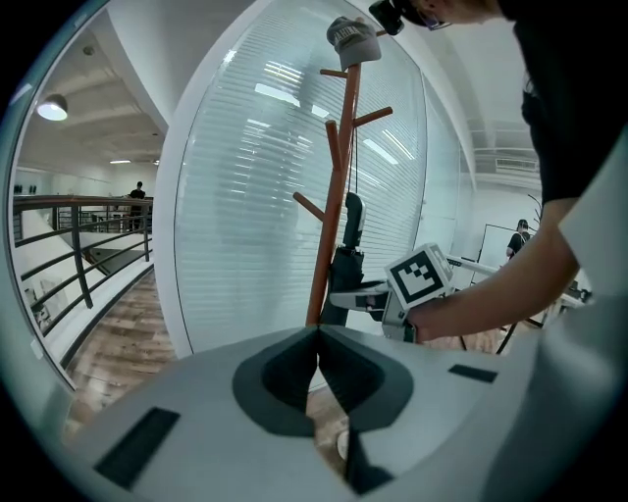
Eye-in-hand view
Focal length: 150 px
Question: Compute the depth of pixel (357, 354) in camera coordinates. Tell me briefly.
Answer: Pixel (357, 354) sits about 6.5 cm away.

Question: Which is nearer to us in this shot, pixel (395, 282) or pixel (224, 315)? Tell me briefly.
Answer: Pixel (395, 282) is in front.

Question: What is the distance between the camera and pixel (343, 219)? Tell me briefly.
Answer: I'd say 48.8 cm.

Question: is pixel (336, 376) more distant from the lens than pixel (411, 271)
Answer: No.

Question: Checking: how far is pixel (377, 181) from my camera right now? Tell me briefly.
Answer: I'd say 52.5 cm.

Question: Distance, pixel (224, 315) to pixel (411, 271)? Tell me briefly.
Answer: 44.8 cm

